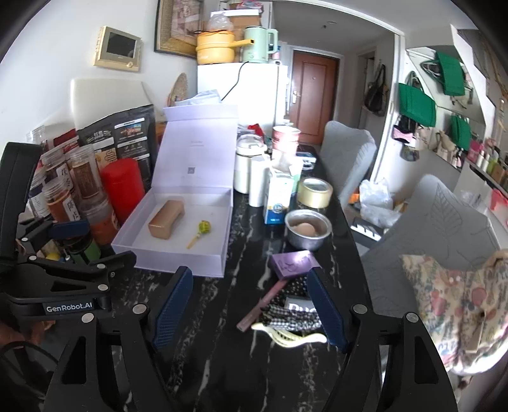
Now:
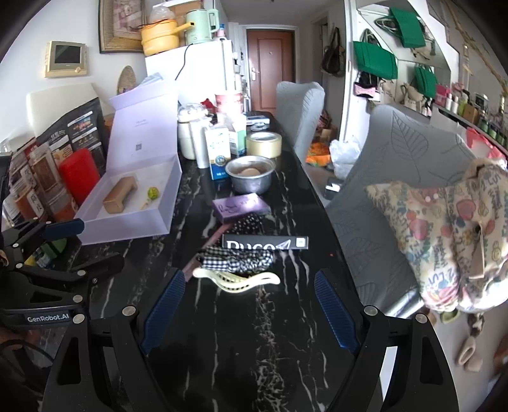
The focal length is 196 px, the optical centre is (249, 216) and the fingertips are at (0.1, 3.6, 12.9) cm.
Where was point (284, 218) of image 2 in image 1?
[331, 279]
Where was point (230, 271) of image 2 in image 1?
[288, 329]
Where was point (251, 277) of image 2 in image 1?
[304, 336]
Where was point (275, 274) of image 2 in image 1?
[324, 335]
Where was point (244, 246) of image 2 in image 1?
[302, 309]
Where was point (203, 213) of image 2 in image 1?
[258, 261]
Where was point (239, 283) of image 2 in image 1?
[294, 340]
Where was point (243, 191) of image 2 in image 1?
[298, 247]
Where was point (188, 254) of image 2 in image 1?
[246, 305]
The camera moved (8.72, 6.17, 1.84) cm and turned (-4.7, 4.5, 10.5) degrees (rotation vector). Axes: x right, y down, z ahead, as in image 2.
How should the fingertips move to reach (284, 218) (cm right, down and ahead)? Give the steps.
Match in image 1: (331, 279)
Lens distortion: too large to triangulate
Depth by eye: about 34.4 cm
Right of the camera: about 6.0 cm
Down from the camera: about 0.3 cm
From the fingertips = (right, down, depth) - fingertips = (6.0, 0.3, 34.4) - (0.1, 3.6, 12.9) = (5.9, -3.3, 21.5) cm
Would the fingertips close on that exact spot? no
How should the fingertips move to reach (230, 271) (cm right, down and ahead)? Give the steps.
Match in image 1: (288, 329)
Lens distortion: too large to triangulate
Depth by eye: about 24.2 cm
Right of the camera: about -2.5 cm
Down from the camera: about 7.0 cm
From the fingertips = (right, down, depth) - fingertips = (-2.5, 7.0, 24.2) - (0.1, 3.6, 12.9) = (-2.6, 3.4, 11.3) cm
Would the fingertips close on that exact spot? no
